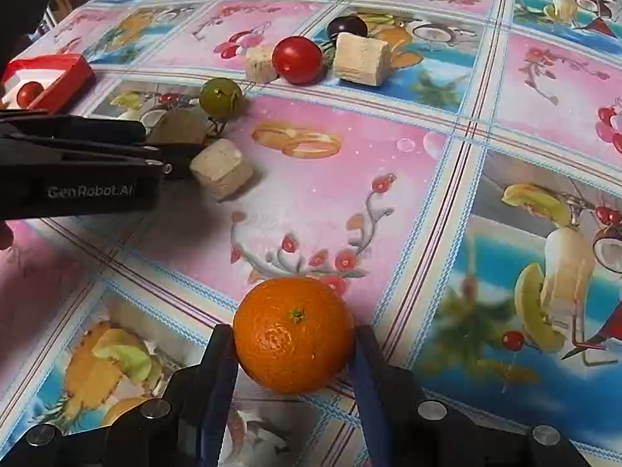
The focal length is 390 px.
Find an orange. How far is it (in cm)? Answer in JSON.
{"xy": [292, 327], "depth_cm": 10.2}
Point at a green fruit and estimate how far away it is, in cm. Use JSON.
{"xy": [222, 100], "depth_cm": 22.0}
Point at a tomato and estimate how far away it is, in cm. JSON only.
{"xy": [296, 57], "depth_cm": 22.0}
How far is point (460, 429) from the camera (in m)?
0.068
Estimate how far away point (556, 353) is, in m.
0.121
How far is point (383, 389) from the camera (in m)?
0.086
